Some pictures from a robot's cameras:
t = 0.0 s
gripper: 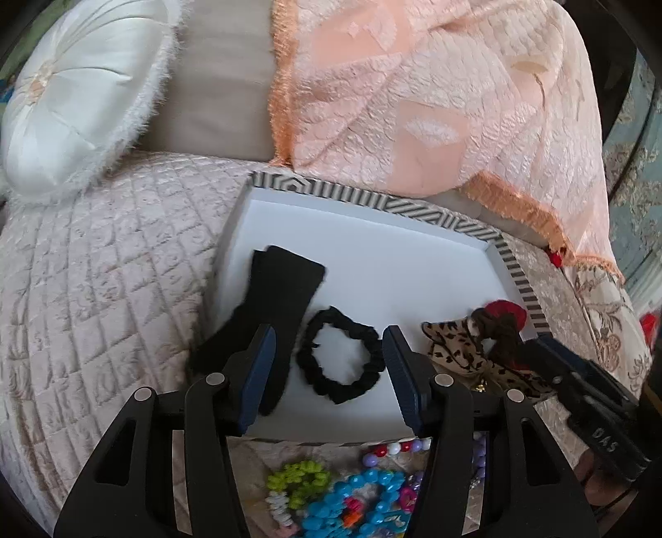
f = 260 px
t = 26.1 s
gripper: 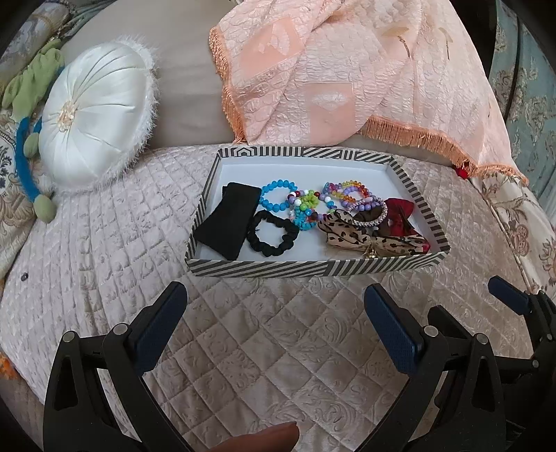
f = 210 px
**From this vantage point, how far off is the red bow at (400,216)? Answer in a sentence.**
Relative to the camera, the red bow at (400,216) sits at a depth of 10.8 inches.

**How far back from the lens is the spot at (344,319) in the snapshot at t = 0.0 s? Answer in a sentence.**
From where the picture was taken, the spot at (344,319) in the snapshot at t = 0.0 s is about 7.1 inches away.

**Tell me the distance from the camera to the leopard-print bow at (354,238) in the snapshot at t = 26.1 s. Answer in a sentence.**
The leopard-print bow at (354,238) in the snapshot at t = 26.1 s appears at a camera distance of 9.5 inches.

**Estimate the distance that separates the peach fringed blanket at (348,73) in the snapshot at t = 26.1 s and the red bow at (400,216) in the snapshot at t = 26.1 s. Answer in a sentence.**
As the crow flies, the peach fringed blanket at (348,73) in the snapshot at t = 26.1 s to the red bow at (400,216) in the snapshot at t = 26.1 s is 11.8 inches.

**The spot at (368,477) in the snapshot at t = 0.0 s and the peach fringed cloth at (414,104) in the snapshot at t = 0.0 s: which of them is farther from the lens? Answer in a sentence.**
Checking the spot at (368,477) in the snapshot at t = 0.0 s against the peach fringed cloth at (414,104) in the snapshot at t = 0.0 s, the farther from the camera turns out to be the peach fringed cloth at (414,104) in the snapshot at t = 0.0 s.

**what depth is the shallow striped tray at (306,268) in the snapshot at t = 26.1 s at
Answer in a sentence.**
The distance from the camera to the shallow striped tray at (306,268) in the snapshot at t = 26.1 s is 8.4 inches.

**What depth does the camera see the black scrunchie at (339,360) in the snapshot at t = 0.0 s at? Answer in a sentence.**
Measured from the camera, the black scrunchie at (339,360) in the snapshot at t = 0.0 s is 6.6 inches away.

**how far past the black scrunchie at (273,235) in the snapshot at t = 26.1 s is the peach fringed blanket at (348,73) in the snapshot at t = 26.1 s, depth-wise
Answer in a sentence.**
The distance from the camera to the peach fringed blanket at (348,73) in the snapshot at t = 26.1 s exceeds that to the black scrunchie at (273,235) in the snapshot at t = 26.1 s by 2.5 inches.

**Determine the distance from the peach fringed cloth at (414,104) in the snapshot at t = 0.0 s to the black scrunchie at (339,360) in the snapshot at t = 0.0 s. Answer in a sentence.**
As the crow flies, the peach fringed cloth at (414,104) in the snapshot at t = 0.0 s to the black scrunchie at (339,360) in the snapshot at t = 0.0 s is 12.5 inches.

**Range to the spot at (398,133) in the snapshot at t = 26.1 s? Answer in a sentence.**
The camera sees the spot at (398,133) in the snapshot at t = 26.1 s at a depth of 15.2 inches.

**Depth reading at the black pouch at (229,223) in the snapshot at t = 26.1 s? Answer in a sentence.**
Looking through the camera, the black pouch at (229,223) in the snapshot at t = 26.1 s is about 9.4 inches away.

